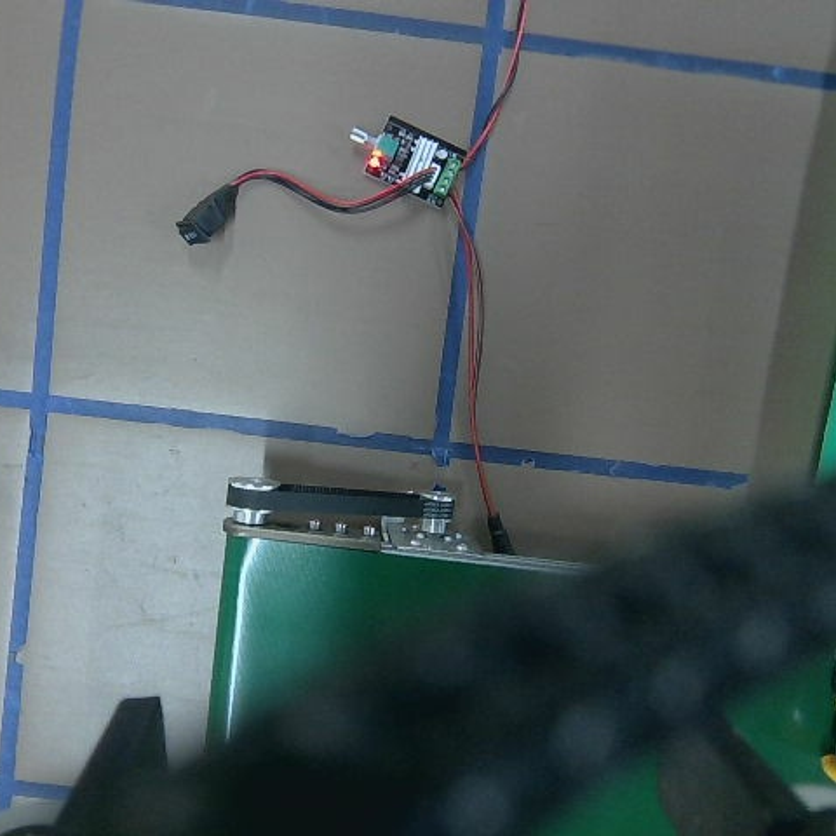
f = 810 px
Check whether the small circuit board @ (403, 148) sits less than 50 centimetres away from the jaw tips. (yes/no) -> Yes
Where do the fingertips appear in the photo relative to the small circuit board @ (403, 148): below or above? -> Below
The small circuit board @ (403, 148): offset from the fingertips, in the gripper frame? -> 2.0 centimetres to the right, 17.7 centimetres up, 32.1 centimetres forward
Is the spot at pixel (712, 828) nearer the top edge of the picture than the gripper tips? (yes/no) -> No
